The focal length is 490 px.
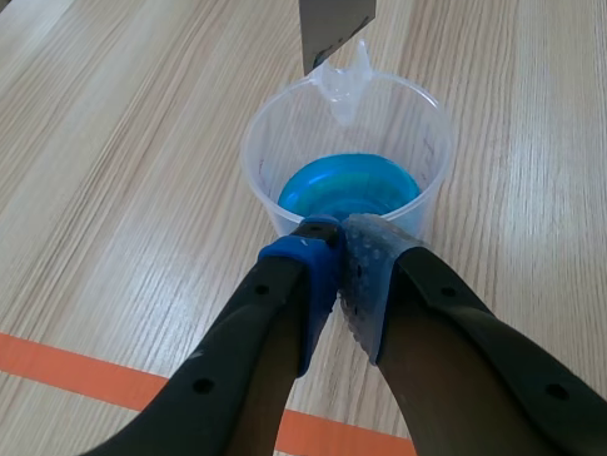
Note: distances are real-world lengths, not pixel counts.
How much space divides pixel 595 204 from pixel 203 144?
252mm

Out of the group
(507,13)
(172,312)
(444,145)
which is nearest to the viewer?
(444,145)

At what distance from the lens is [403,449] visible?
8.77 inches

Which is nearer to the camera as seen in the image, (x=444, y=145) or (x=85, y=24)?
(x=444, y=145)

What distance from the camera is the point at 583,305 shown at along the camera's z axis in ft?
0.829

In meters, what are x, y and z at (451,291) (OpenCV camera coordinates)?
(0.026, 0.011, 0.085)

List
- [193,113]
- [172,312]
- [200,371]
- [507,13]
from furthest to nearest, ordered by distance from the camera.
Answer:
[507,13]
[193,113]
[172,312]
[200,371]

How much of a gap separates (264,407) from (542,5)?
0.424m

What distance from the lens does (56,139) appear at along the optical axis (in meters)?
0.371

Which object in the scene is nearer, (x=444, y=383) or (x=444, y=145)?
(x=444, y=383)

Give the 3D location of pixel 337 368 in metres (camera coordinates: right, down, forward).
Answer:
(0.017, 0.071, 0.248)

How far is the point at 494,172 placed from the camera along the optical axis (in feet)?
1.006

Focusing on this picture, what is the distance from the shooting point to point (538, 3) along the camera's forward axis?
396 millimetres

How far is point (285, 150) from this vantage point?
0.261m

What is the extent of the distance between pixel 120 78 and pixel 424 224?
0.908ft

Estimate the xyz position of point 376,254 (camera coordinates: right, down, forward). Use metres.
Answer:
(0.015, 0.006, 0.102)

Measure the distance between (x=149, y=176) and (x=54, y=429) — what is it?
169mm

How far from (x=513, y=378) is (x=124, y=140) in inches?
13.70

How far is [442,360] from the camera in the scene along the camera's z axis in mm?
79

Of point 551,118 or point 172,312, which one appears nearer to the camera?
point 172,312

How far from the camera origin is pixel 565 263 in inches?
10.50

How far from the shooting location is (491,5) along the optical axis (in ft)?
1.315

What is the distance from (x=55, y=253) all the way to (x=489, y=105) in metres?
0.303
